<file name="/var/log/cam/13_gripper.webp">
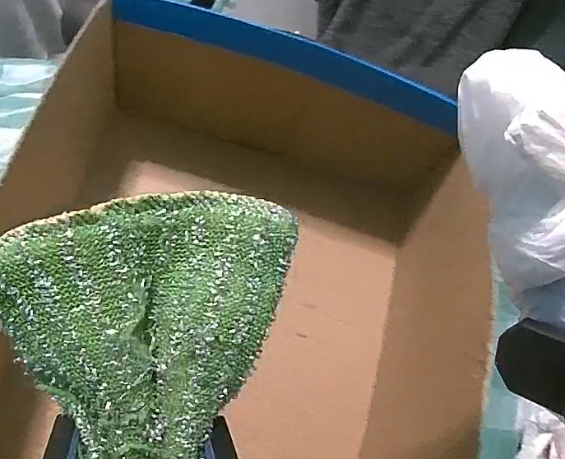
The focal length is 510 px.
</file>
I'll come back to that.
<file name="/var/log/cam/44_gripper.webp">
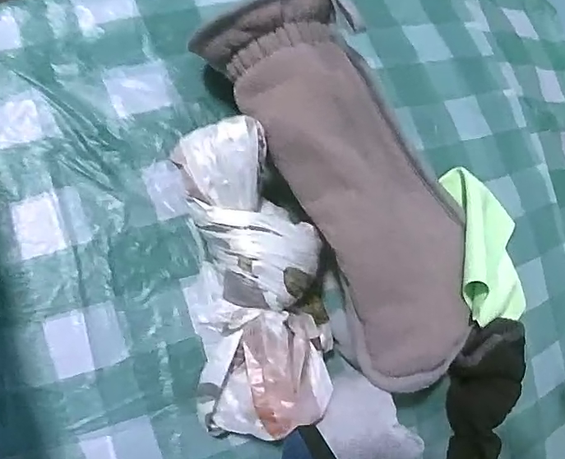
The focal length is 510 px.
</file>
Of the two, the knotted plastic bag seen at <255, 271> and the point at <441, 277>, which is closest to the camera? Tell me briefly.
I'd say the knotted plastic bag seen at <255, 271>.
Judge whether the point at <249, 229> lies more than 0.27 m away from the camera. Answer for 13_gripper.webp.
no
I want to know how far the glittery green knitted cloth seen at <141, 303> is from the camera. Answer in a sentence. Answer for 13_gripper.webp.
The camera is 0.102 m from the glittery green knitted cloth seen at <141, 303>.
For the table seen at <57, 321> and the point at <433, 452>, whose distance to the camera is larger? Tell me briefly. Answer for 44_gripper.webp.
The point at <433, 452> is farther.
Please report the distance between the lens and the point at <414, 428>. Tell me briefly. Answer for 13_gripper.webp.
I'd estimate 0.243 m.
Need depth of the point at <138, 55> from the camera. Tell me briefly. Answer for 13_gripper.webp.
Roughly 0.281 m from the viewpoint.
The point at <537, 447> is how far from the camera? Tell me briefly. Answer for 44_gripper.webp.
About 0.296 m.
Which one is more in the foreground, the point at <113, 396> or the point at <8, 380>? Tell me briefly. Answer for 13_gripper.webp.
the point at <113, 396>
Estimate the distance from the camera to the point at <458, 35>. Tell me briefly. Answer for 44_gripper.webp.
That's 0.350 m.
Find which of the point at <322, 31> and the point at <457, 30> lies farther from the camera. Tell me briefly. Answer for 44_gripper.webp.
It's the point at <457, 30>.
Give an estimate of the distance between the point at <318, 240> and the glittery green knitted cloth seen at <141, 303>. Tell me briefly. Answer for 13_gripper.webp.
That's roughly 0.238 m.
